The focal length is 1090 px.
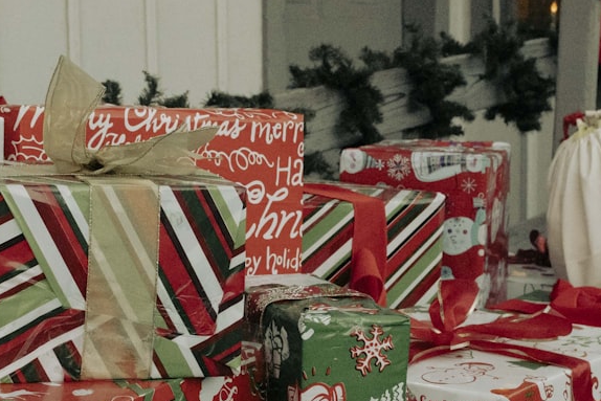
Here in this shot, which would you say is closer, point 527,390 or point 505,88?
point 527,390

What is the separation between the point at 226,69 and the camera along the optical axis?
2.43 metres

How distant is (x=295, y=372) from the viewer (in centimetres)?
94

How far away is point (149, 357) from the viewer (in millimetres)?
907

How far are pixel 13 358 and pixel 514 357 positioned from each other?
53cm

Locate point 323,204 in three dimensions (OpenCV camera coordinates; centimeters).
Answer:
(3, 1, 132)

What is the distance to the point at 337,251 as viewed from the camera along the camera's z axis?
133cm

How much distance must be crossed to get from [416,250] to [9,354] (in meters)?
0.66

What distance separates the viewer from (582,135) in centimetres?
165

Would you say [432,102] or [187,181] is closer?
[187,181]

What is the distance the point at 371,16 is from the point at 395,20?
175mm

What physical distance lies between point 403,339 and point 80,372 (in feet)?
0.92

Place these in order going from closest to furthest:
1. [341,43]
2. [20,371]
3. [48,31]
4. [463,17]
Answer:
1. [20,371]
2. [48,31]
3. [341,43]
4. [463,17]

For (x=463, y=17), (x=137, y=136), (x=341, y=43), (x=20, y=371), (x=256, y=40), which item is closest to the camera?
(x=20, y=371)

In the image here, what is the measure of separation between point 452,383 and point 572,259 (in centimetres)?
64

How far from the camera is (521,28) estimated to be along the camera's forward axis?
268cm

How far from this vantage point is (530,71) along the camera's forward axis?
101 inches

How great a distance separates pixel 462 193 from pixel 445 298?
34cm

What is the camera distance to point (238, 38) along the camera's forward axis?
2.47m

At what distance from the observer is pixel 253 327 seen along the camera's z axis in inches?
41.0

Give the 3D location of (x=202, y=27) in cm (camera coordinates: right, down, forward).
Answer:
(-21, -37, 235)

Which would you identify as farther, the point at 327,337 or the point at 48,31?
the point at 48,31

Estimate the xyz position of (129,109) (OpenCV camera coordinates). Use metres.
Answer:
(-0.18, -0.10, 1.16)
